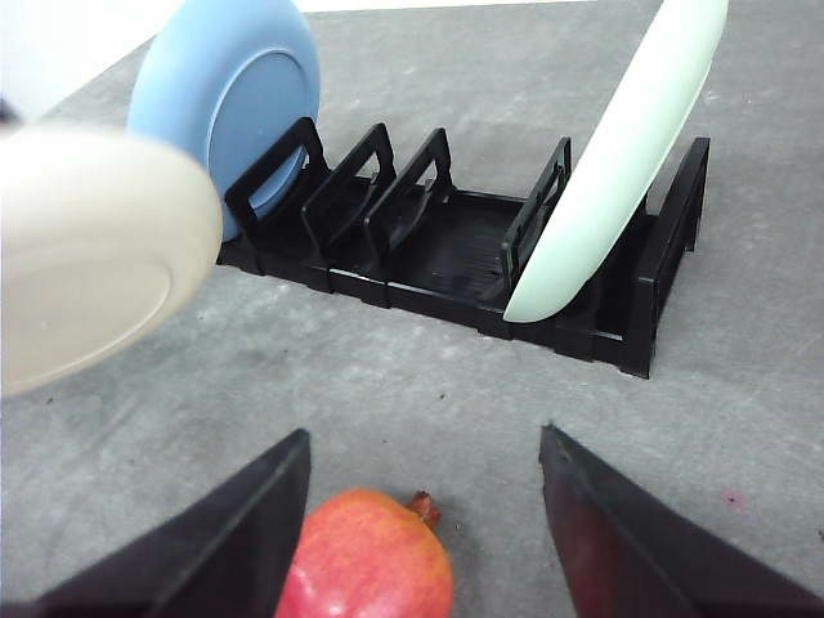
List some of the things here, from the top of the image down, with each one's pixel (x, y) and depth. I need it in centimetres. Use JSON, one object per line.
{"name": "blue plate", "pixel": [223, 80], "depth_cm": 37.4}
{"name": "white plate", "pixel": [652, 103], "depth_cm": 21.5}
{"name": "white plate", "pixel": [106, 236], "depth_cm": 24.0}
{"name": "black dish rack", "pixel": [411, 240], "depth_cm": 43.0}
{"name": "red pomegranate", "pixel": [362, 552], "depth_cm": 22.7}

